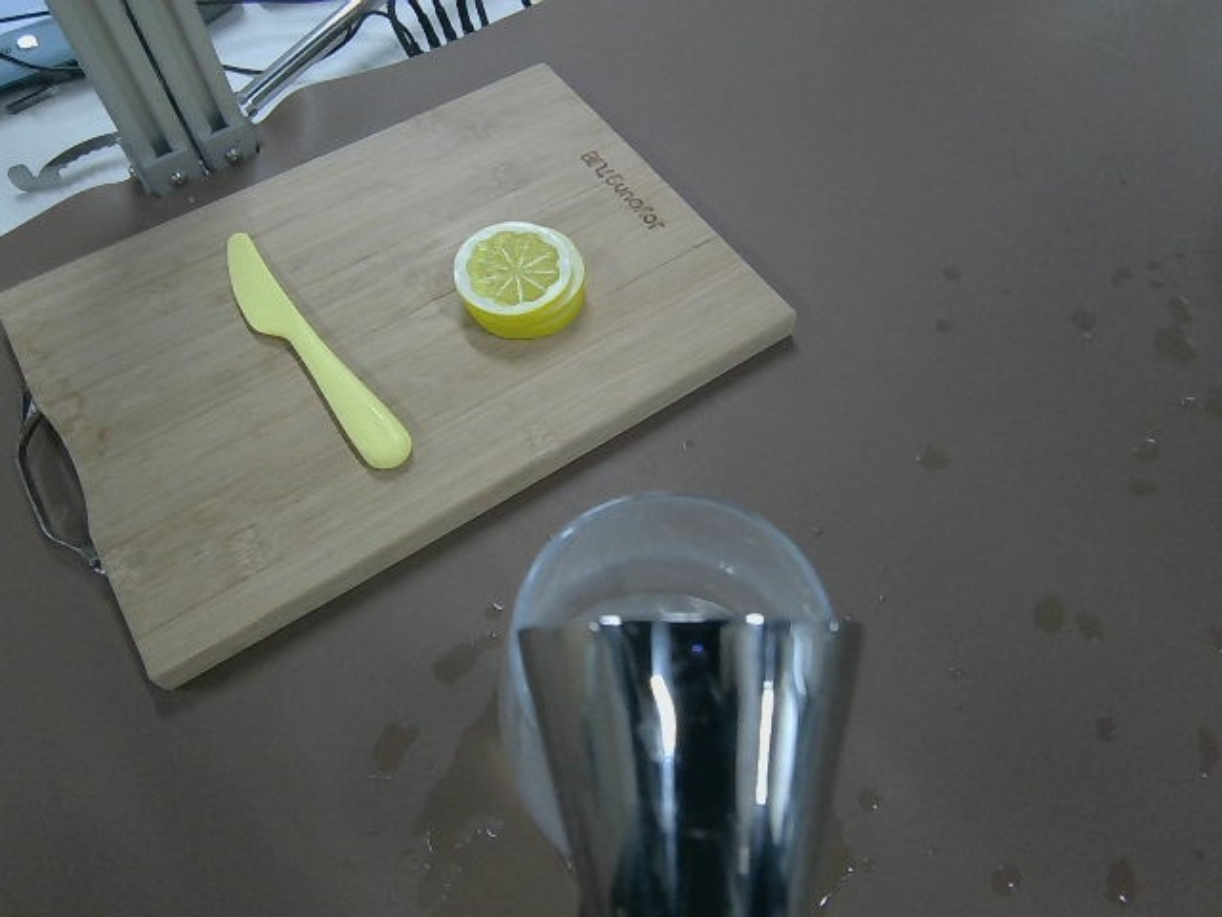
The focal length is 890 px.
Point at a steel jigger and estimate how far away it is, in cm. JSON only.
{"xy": [690, 726], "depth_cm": 11.0}
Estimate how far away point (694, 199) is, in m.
0.502
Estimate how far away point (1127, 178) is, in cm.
50.8
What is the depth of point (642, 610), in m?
0.209
